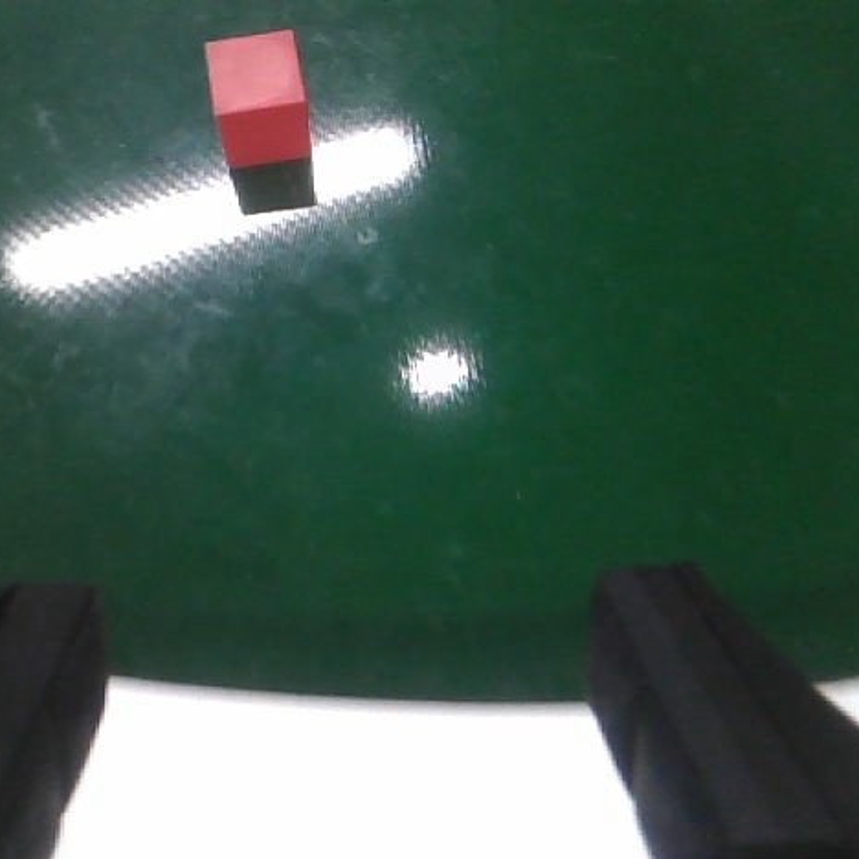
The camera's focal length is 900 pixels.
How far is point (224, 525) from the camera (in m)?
0.320
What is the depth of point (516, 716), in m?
0.256
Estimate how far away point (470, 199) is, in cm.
36.5
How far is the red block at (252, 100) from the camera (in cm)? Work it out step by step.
Actual size ~ 3.6 cm
Edges: (213, 107), (305, 92)
Size in the image = sqrt((305 - 213)**2 + (107 - 92)**2) = 93 px
Distance = focal length * actual size / size in the image = 900 * 3.6 / 93 = 34.8 cm
